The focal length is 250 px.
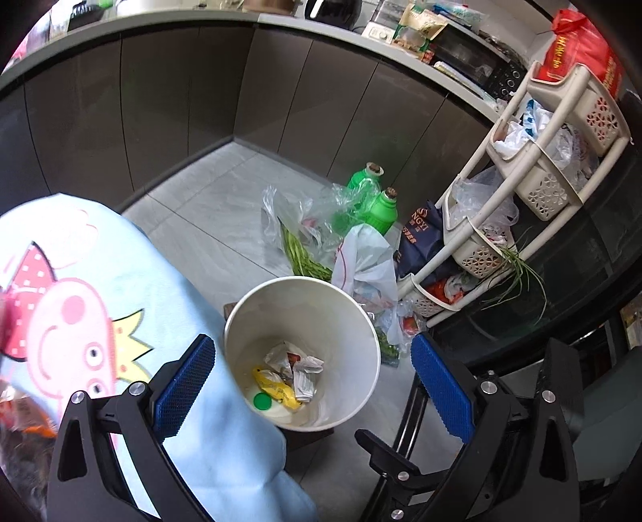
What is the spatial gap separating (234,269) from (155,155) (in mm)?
620

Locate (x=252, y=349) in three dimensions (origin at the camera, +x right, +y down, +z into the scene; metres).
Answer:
(-0.119, 0.151, 0.440)

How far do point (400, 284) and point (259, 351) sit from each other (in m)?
0.577

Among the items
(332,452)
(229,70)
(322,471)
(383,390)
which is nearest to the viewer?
(322,471)

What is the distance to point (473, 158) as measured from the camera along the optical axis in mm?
658

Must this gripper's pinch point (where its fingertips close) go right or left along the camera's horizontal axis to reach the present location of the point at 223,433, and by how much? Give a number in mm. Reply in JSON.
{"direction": "left", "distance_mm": 60}

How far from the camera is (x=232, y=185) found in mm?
1067

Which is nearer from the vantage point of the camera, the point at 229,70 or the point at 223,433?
the point at 223,433

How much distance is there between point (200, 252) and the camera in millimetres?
832

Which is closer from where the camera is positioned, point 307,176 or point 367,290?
point 367,290

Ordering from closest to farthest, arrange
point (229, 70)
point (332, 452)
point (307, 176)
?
point (332, 452) < point (229, 70) < point (307, 176)

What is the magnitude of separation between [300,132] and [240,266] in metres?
0.727

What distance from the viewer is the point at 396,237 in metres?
1.183

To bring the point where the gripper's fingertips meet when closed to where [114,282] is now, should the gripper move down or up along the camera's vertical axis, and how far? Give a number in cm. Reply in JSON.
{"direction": "up", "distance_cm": 2.5}

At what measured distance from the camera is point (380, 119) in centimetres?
88.3

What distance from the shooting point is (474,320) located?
2.302 ft

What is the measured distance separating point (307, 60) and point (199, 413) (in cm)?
120.2

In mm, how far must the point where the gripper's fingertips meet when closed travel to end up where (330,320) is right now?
255

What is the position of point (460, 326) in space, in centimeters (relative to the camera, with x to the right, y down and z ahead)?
(52.9, 20.4, 76.6)

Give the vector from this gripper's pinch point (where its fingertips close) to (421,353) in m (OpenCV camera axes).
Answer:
(0.048, 0.003, -0.032)

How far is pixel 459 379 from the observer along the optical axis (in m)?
0.070

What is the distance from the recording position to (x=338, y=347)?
393 millimetres

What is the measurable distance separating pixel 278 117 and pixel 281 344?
1.091 m

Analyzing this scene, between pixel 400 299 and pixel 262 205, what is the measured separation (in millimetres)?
700

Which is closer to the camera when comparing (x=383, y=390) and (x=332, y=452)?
(x=332, y=452)

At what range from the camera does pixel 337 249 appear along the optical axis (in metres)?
0.828

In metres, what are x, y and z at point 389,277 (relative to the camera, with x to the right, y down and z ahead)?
(0.239, 0.024, 0.764)
